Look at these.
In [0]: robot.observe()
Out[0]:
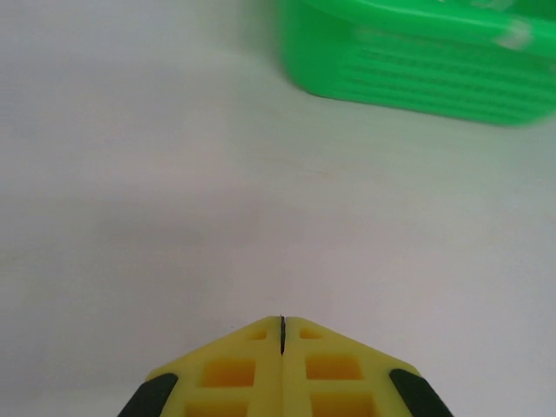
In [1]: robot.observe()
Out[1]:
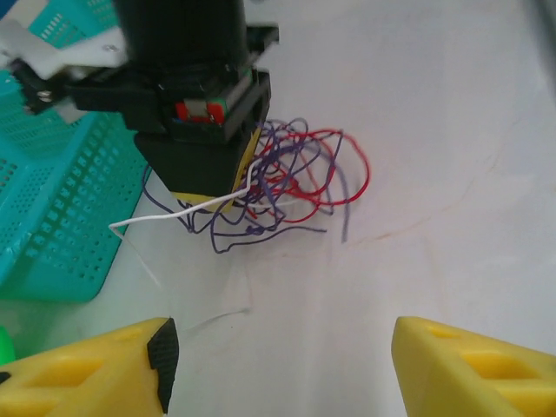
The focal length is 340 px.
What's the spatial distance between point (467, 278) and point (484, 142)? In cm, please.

Roughly 10.2 centimeters

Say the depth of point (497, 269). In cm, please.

Roughly 19.9 centimeters

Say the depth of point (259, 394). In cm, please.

Roughly 22.1 centimeters

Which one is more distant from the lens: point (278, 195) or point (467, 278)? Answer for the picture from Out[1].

Point (278, 195)

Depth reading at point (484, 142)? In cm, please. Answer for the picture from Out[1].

Roughly 24.2 centimeters

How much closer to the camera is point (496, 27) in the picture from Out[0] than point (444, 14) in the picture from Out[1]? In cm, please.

19.0 centimeters

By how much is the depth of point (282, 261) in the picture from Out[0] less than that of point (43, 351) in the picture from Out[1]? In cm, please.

13.9 centimeters

